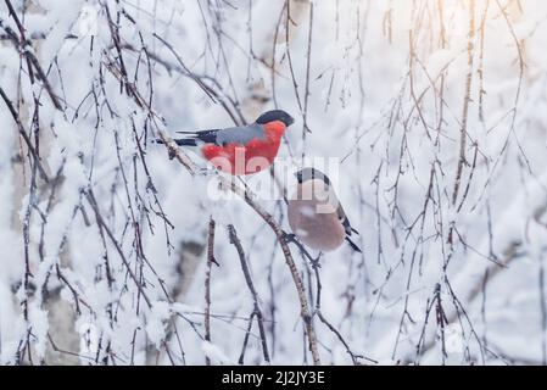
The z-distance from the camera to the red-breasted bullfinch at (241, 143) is 1.32 m.
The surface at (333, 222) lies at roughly 1.34 m from the camera.
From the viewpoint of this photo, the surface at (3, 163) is 1.51 m away.
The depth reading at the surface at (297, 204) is 1.32 m.
